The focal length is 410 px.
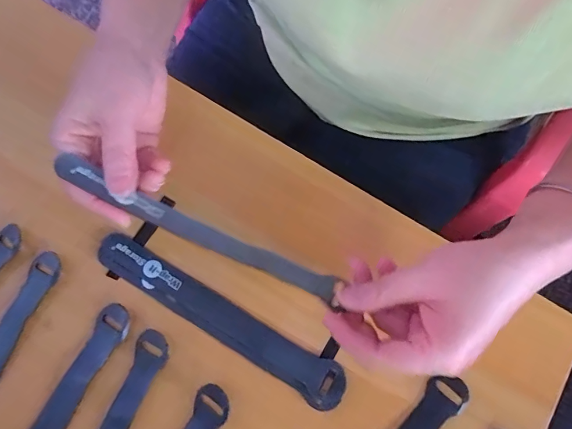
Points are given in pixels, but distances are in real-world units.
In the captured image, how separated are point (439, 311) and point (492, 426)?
12.9cm

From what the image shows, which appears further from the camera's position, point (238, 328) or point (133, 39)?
point (238, 328)

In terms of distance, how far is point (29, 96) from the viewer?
1.641 ft

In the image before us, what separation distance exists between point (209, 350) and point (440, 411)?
6.55 inches

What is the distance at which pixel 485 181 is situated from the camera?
0.44m

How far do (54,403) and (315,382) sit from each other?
0.18 meters

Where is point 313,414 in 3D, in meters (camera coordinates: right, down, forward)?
(0.019, 0.141, 0.290)

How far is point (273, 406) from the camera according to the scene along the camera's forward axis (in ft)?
0.95

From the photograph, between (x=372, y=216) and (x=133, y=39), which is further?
(x=372, y=216)

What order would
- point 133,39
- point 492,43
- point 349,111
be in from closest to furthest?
point 492,43, point 133,39, point 349,111

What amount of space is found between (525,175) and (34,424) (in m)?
0.44

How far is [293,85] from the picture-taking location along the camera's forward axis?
1.382ft

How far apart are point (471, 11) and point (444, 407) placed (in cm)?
24.9

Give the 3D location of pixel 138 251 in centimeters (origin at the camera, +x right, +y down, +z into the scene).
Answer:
(-10.9, 2.7, 30.6)

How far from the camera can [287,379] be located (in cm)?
28.7

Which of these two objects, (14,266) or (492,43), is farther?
(14,266)

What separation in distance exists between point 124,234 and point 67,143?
85 millimetres

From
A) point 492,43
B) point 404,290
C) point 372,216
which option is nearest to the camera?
point 492,43

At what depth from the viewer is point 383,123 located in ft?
1.27

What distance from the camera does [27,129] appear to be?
511 mm

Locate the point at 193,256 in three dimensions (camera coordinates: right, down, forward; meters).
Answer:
(-0.072, 0.032, 0.322)

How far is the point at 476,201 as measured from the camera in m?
0.44

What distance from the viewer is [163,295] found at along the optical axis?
29.9 cm
